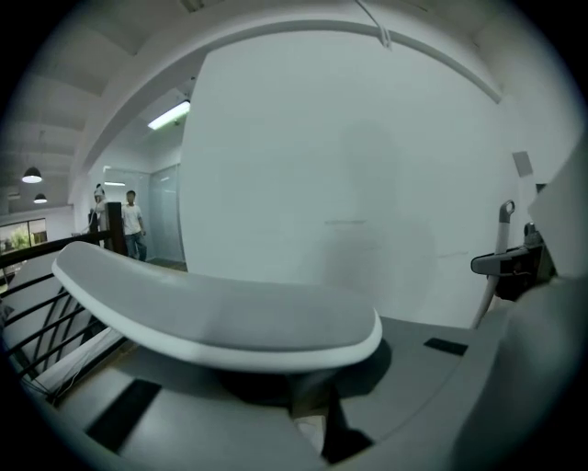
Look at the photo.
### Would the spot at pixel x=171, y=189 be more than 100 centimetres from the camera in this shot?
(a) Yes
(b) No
(a) Yes

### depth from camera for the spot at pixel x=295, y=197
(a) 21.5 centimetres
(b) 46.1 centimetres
(b) 46.1 centimetres

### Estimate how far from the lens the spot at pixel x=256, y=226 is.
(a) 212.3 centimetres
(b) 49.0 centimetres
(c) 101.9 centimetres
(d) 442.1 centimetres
(b) 49.0 centimetres

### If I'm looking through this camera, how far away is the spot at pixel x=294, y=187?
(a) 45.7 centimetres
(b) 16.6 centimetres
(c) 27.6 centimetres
(a) 45.7 centimetres

